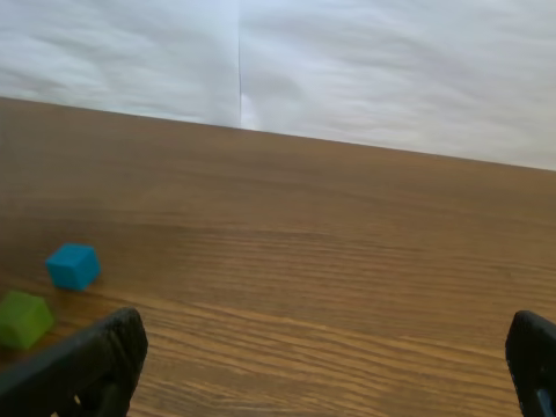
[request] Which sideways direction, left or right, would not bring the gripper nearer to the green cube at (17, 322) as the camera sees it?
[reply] right
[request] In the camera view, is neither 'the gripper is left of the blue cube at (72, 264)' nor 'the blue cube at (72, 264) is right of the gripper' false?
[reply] no
